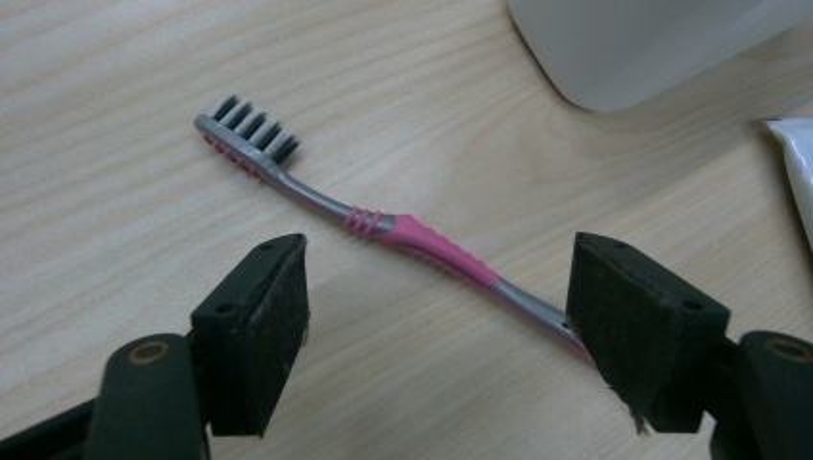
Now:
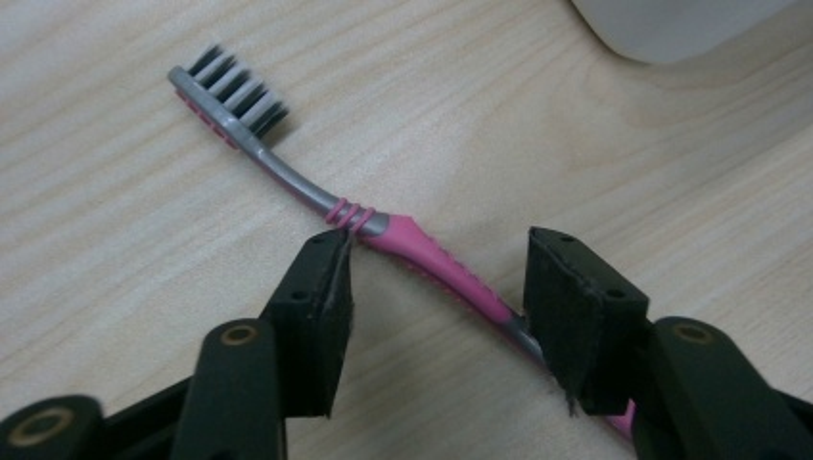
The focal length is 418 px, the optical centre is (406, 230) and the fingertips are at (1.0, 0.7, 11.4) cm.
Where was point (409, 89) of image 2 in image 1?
[414, 112]
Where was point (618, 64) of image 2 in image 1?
[570, 109]
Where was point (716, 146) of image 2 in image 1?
[639, 175]
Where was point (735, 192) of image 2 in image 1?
[653, 210]
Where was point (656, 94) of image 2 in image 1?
[597, 134]
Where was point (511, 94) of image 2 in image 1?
[491, 124]
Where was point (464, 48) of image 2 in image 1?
[457, 87]
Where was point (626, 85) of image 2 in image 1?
[576, 125]
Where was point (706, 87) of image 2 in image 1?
[632, 132]
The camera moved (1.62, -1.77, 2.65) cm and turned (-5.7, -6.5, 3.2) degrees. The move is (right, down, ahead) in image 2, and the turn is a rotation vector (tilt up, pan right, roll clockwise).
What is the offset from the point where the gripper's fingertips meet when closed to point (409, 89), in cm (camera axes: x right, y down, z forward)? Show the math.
Match in image 1: (414, 112)
Lens distortion: small
Corrected for the turn = (414, 112) rotated by (5.7, 6.5, -3.2) degrees = (455, 63)
Parallax in x = 455 − 409 = 46 px
Pixels from centre = 455 − 406 = 49 px
Depth = (focal length × move right − pixels from centre × move ahead) ÷ parallax = (418 × 1.62 − 49 × 2.65) ÷ 46 = (677.16 − 129.85) ÷ 46 = 547.31 ÷ 46 = 11.9 cm
Right of the camera = (x − centre x) × depth ÷ focal length = (409 − 406) × 11.9 ÷ 418 = 0.1 cm
Down from the camera = (y − centre y) × depth ÷ focal length = (89 − 230) × 11.9 ÷ 418 = -4.0 cm
Offset = (right, down, depth) − fingertips = (0.1, -4.0, 11.9) − (1.0, 0.7, 11.4) = (-0.9, -4.7, 0.5) cm
Between the fingers? no
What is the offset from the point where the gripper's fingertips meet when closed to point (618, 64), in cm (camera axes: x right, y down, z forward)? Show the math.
Match in image 1: (570, 109)
Lens distortion: small
Corrected for the turn = (570, 109) rotated by (5.7, 6.5, -3.2) degrees = (626, 43)
Parallax in y = 43 − 64 = -21 px
Pixels from centre = 43 − 230 = -187 px
Depth = (focal length × move down − pixels from centre × move ahead) ÷ parallax = (418 × (-1.77) − (-187) × 2.65) ÷ (-21) = (-739.86 − (-495.55)) ÷ (-21) = -244.31 ÷ (-21) = 11.6 cm
Right of the camera = (x − centre x) × depth ÷ focal length = (618 − 406) × 11.6 ÷ 418 = 5.9 cm
Down from the camera = (y − centre y) × depth ÷ focal length = (64 − 230) × 11.6 ÷ 418 = -4.6 cm
Offset = (right, down, depth) − fingertips = (5.9, -4.6, 11.6) − (1.0, 0.7, 11.4) = (4.9, -5.3, 0.2) cm
Between the fingers? no
